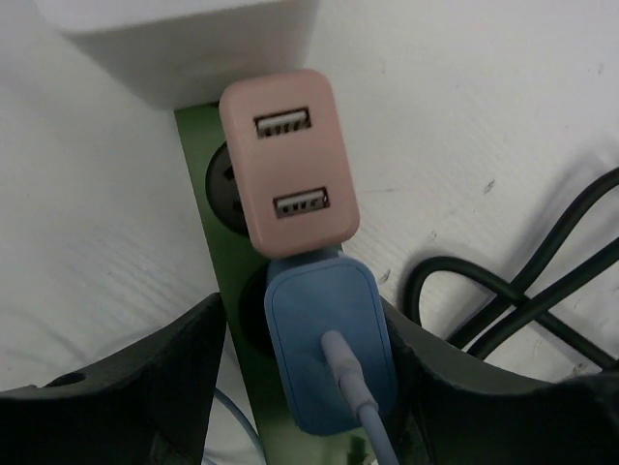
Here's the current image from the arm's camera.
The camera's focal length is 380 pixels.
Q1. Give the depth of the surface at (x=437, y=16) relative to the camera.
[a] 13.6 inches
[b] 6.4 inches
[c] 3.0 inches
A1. b

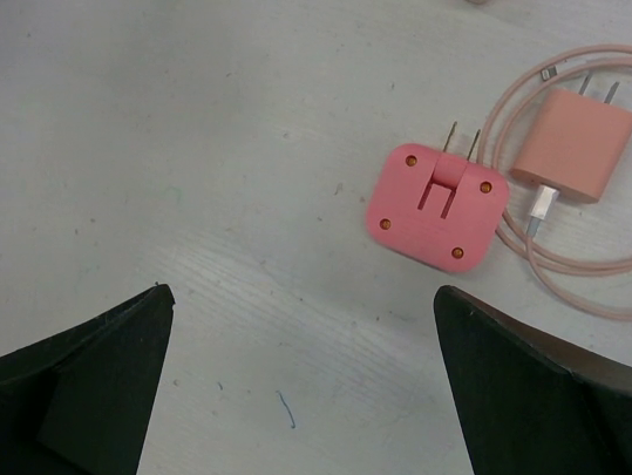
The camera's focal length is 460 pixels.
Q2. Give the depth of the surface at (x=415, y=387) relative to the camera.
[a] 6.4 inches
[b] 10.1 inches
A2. b

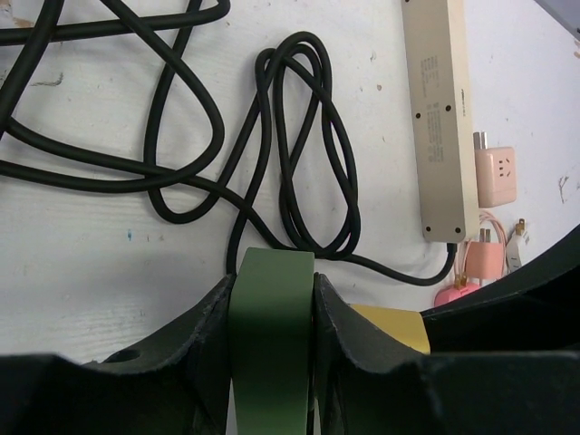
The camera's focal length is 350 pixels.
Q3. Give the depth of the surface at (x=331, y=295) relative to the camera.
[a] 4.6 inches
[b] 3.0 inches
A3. a

